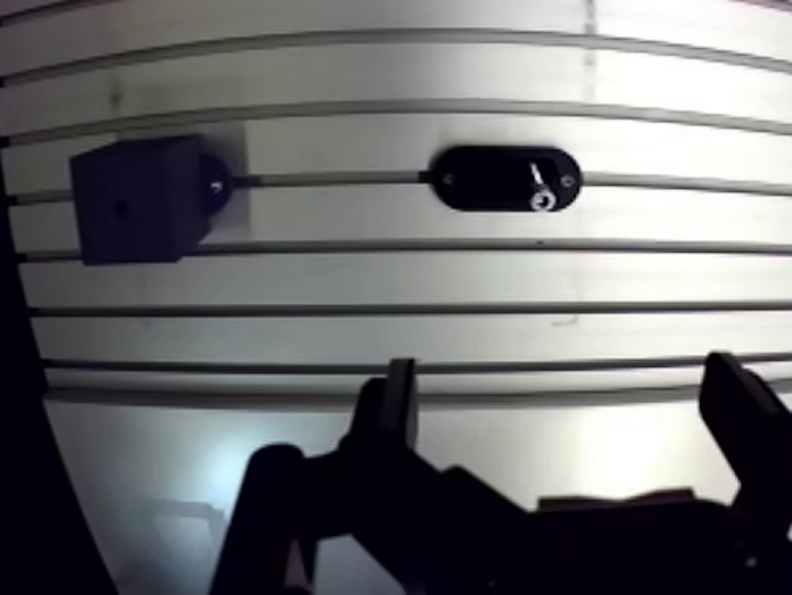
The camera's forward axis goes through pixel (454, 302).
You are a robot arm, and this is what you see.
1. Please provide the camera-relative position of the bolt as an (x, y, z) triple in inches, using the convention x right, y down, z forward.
(2.2, -3.2, 16.2)
